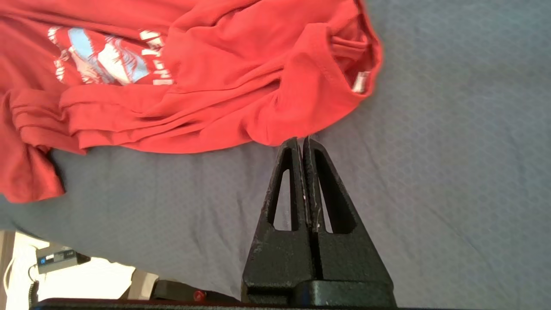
front-most of the point at (501, 252), the point at (140, 160) = point at (501, 252)
the point at (97, 154) distance from lens (inches) = 13.5
the point at (373, 171) depth estimate (inches) = 9.4
the point at (276, 96) ↔ the point at (211, 285) distance (inches) = 8.3
distance camera to the point at (211, 285) (inches) = 11.7
distance from camera to the point at (304, 56) (inches) = 8.1
